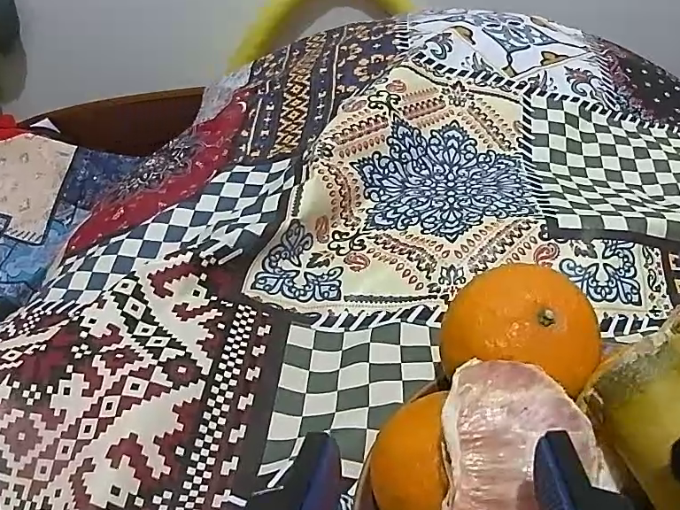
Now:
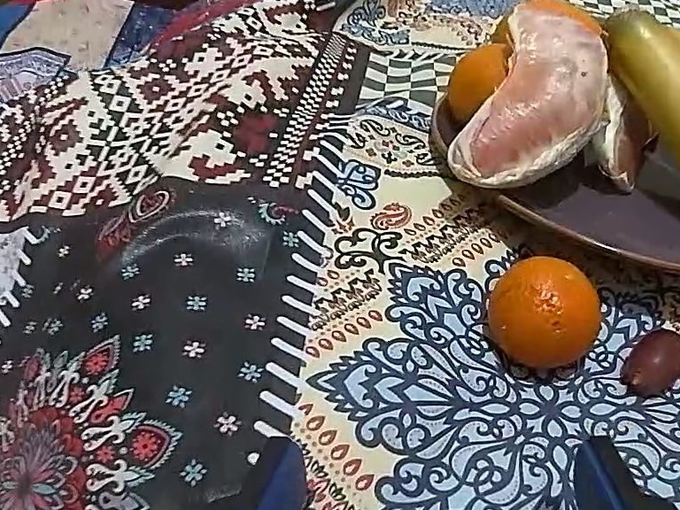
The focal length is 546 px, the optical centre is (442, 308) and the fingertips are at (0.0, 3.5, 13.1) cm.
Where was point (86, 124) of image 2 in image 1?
out of view
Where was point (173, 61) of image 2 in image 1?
[37, 388]
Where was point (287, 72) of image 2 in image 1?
[167, 421]
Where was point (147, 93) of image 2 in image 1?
[13, 443]
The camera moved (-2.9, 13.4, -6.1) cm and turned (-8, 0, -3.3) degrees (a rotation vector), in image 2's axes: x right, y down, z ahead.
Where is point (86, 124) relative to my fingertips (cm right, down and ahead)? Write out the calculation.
In image 1: out of view, so can't triangulate
Estimated depth: about 21.9 cm
Right of the camera: about -17.9 cm
Down from the camera: about -9.2 cm
From the fingertips = (right, down, depth) - fingertips = (-17.9, -9.2, 21.9) - (0.0, 3.5, 13.1) = (-17.9, -12.7, 8.8) cm
Between the fingers? no
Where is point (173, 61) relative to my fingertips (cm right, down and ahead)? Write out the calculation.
In image 1: (37, 388)
Lens distortion: too large to triangulate
Estimated depth: about 25.0 cm
Right of the camera: about -14.8 cm
Down from the camera: about -13.5 cm
From the fingertips = (right, down, depth) - fingertips = (-14.8, -13.5, 25.0) - (0.0, 3.5, 13.1) = (-14.8, -17.0, 11.9) cm
Between the fingers? no
